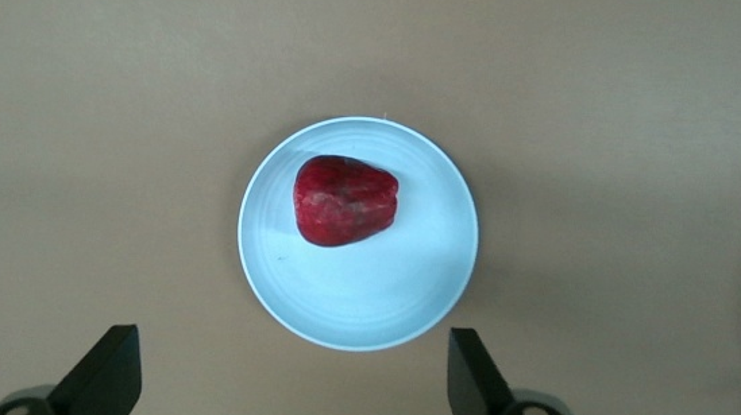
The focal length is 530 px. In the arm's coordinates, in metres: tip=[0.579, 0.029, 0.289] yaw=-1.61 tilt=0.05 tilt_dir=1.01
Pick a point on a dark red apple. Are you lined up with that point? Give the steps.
Dark red apple: pixel (344, 198)
Spot straight below the gripper: (327, 229)
Error right in the picture ≈ 0.013 m
Error up in the picture ≈ 0.025 m
Picture right, in the arm's axes = (cos(yaw), sin(yaw)) = (cos(-1.61), sin(-1.61)) = (-0.039, -0.999)
Picture up, in the arm's axes = (-sin(yaw), cos(yaw)) = (0.999, -0.039)
Move = error right × picture right + error up × picture up = 0.013 × (-0.039, -0.999) + 0.025 × (0.999, -0.039) = (0.024, -0.014) m
Target = tip + move = (0.579, 0.029) + (0.024, -0.014) = (0.603, 0.015) m
Length of the move = √(0.024² + (-0.014)²) = 0.028 m
Lined up (within 0.02 m)? 0.028 ≥ 0.02, so no
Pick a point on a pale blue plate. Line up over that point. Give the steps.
Pale blue plate: pixel (369, 295)
Spot straight below the gripper: (327, 229)
Error right in the picture ≈ 0.032 m
Error up in the picture ≈ -0.073 m
Picture right, in the arm's axes = (cos(yaw), sin(yaw)) = (cos(-1.61), sin(-1.61)) = (-0.039, -0.999)
Picture up, in the arm's axes = (-sin(yaw), cos(yaw)) = (0.999, -0.039)
Move = error right × picture right + error up × picture up = 0.032 × (-0.039, -0.999) + (-0.073) × (0.999, -0.039) = (-0.074, -0.029) m
Target = tip + move = (0.579, 0.029) + (-0.074, -0.029) = (0.505, 0.000) m
Length of the move = √((-0.074)² + (-0.029)²) = 0.079 m
Lined up already (within 0.02 m)? 0.079 ≥ 0.02, so no
